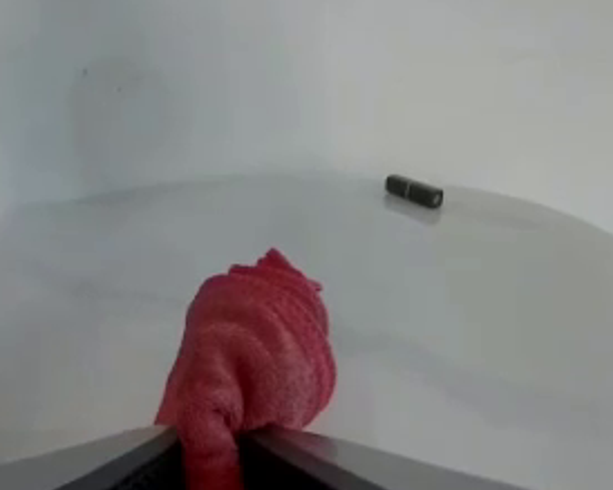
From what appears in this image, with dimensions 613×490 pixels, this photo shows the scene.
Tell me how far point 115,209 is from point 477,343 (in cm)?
47.6

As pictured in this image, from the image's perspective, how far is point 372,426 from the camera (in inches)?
6.41

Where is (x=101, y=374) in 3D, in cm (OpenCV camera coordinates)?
(-13.2, 8.7, 18.6)

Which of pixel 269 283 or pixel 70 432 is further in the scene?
pixel 70 432

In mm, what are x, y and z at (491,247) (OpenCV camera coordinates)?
(174, 1, 311)

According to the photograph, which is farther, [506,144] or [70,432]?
[506,144]

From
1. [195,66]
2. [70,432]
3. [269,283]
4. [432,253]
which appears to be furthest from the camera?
[195,66]

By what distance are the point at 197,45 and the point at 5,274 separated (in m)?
0.416

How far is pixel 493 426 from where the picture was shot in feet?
0.521

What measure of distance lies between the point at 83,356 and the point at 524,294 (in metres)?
0.334

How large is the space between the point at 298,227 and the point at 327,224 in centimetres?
3.1

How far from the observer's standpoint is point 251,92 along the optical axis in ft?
1.596

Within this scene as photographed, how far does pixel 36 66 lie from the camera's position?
403 mm

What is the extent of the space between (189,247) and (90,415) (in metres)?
0.201

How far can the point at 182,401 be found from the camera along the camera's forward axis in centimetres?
9.2

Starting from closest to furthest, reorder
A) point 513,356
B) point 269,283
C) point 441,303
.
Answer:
point 269,283 < point 513,356 < point 441,303

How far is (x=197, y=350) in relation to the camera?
0.330ft

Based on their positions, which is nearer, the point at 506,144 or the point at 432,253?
the point at 432,253

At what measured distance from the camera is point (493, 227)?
0.344m

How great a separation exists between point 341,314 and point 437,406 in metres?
0.090

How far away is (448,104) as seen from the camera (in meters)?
0.534

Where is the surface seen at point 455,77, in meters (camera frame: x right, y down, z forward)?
(0.247, -0.266, 0.514)

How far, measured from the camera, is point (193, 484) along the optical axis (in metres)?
0.081
